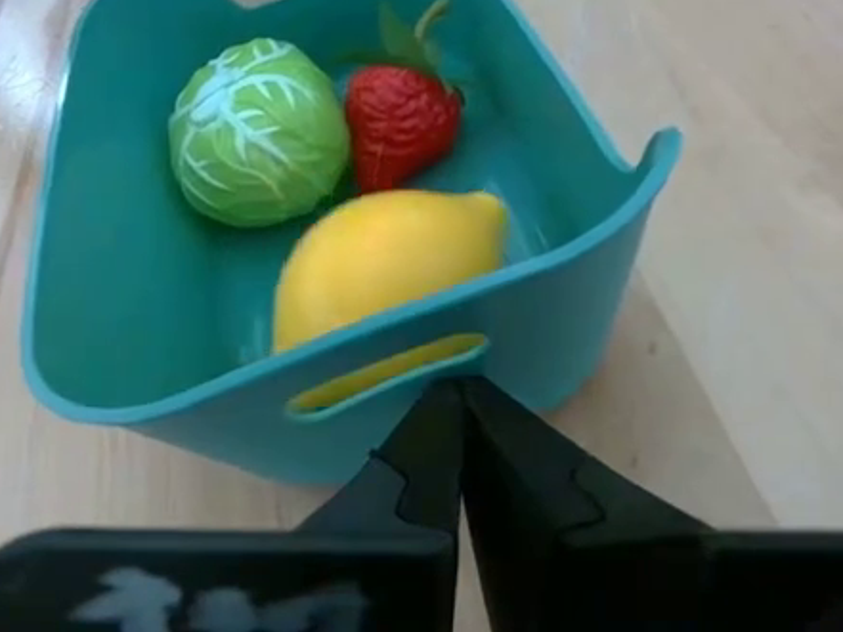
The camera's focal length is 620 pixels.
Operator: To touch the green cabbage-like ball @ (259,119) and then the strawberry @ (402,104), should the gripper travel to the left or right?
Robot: right
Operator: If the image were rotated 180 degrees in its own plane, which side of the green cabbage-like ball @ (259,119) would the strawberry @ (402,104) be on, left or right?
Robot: left
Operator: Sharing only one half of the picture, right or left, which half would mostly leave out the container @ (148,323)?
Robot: right
